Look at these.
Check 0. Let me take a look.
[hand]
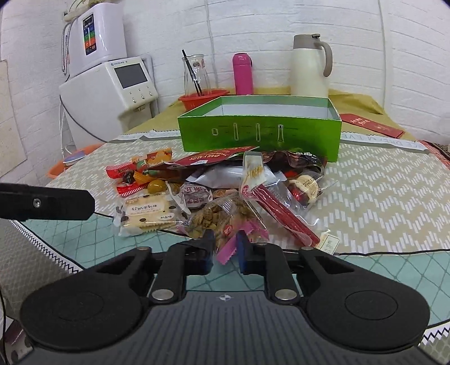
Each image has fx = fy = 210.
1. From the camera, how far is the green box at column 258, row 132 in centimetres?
roughly 31.8 centimeters
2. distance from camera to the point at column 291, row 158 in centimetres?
roughly 24.1 centimeters
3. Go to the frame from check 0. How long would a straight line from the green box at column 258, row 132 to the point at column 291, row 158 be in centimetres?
roughly 9.5 centimeters
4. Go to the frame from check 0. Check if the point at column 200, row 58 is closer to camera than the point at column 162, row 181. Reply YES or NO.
NO
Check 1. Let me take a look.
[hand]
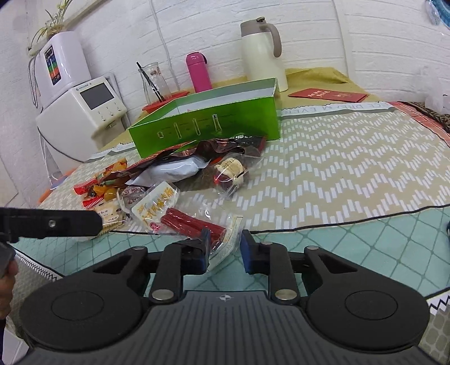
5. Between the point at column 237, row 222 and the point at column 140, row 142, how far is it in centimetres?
roughly 28.3 centimeters
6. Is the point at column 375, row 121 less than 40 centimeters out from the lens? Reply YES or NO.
YES
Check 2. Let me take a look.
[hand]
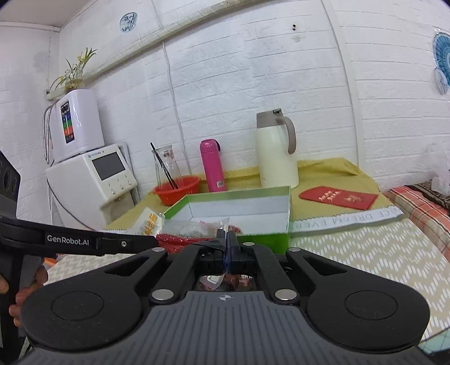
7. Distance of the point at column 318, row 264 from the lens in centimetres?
roughly 7.6 centimeters
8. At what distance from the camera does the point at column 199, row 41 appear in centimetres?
roughly 67.7 centimeters
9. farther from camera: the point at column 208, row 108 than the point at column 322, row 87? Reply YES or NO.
YES
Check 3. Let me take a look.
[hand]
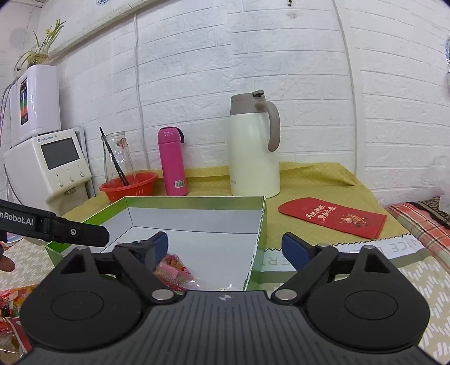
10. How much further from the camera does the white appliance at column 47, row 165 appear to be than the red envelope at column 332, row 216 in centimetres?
roughly 15.1 centimeters
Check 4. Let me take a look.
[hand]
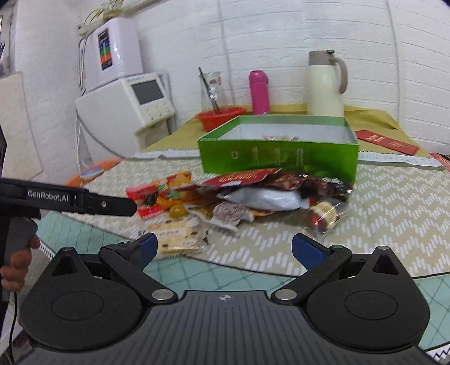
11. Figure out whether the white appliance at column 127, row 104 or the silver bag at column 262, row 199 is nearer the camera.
the silver bag
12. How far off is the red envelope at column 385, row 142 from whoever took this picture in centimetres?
roughly 43.1 centimeters
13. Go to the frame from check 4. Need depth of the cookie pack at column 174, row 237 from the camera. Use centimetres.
roughly 23.0 centimeters
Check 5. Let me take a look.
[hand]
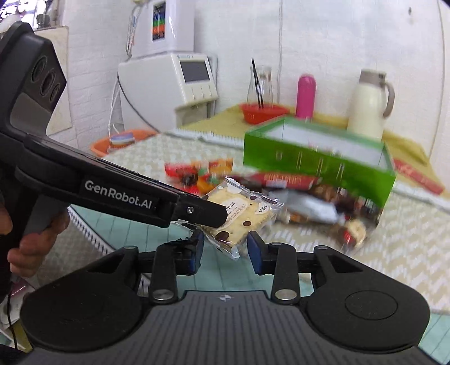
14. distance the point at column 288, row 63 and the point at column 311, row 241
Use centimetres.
roughly 70.4 centimeters
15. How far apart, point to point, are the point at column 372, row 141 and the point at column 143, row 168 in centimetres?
roughly 51.2 centimeters
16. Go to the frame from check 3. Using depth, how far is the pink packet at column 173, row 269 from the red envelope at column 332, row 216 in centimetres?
roughly 30.0 centimeters
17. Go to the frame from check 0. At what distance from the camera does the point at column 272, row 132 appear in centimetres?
roughly 31.0 centimeters
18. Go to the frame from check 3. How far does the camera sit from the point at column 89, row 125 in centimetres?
roughly 66.7 centimeters
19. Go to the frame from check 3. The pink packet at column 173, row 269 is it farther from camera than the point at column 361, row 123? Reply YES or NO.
NO
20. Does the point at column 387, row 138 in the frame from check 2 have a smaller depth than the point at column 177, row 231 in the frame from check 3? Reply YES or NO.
NO
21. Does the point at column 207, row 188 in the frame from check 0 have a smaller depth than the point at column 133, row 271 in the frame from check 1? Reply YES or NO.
NO
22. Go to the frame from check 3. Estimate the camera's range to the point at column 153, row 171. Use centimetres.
roughly 65.7 centimeters
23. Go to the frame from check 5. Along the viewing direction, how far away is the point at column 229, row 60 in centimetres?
roughly 79.0 centimeters
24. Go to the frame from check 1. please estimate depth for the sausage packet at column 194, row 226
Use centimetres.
roughly 18.1 centimeters
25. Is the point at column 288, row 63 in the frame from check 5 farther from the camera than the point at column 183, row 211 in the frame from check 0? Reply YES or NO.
YES
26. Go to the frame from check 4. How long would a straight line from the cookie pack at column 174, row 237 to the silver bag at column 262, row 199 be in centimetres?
roughly 10.8 centimeters
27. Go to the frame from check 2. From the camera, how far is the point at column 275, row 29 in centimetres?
roughly 60.1 centimeters
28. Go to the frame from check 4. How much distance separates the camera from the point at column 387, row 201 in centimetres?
roughly 23.5 centimeters
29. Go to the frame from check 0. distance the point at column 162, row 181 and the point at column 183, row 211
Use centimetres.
roughly 7.8 centimeters
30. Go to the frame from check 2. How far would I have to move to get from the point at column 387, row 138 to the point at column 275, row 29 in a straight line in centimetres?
roughly 58.2 centimeters
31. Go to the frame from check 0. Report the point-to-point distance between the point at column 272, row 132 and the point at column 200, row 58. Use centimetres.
roughly 49.1 centimeters
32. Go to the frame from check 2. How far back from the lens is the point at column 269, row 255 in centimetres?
roughly 8.6 centimeters
